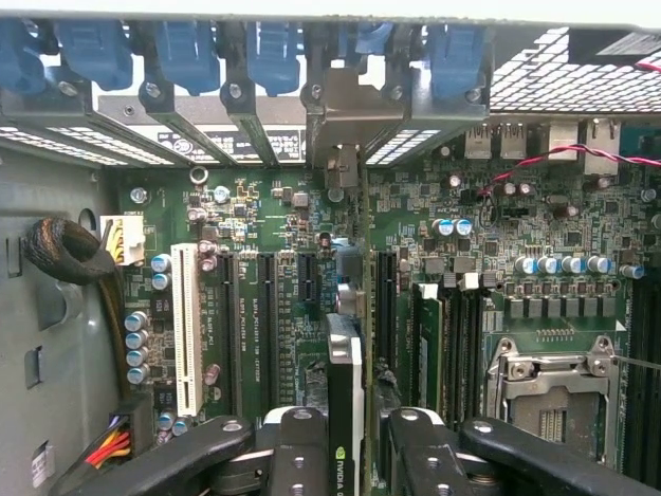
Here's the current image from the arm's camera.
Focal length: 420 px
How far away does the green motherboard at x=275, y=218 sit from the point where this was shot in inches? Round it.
8

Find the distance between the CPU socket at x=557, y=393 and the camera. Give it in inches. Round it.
9

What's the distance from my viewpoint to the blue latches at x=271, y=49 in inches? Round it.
4

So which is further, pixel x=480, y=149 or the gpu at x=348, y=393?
pixel x=480, y=149

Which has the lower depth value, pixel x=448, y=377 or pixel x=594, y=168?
pixel x=594, y=168

